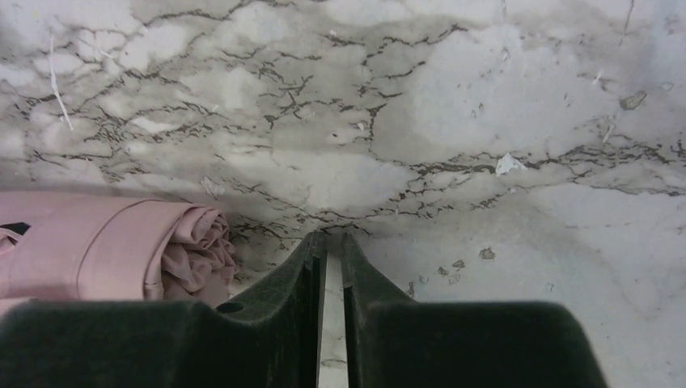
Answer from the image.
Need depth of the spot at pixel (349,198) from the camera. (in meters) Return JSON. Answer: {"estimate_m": 0.146}
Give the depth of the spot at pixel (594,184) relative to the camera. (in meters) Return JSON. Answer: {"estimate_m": 0.126}
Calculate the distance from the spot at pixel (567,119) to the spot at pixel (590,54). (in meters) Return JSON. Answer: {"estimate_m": 0.021}
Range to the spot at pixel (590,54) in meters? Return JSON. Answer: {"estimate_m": 0.115}
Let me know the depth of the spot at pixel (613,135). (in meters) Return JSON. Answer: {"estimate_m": 0.120}
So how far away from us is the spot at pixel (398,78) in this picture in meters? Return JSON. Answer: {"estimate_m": 0.128}
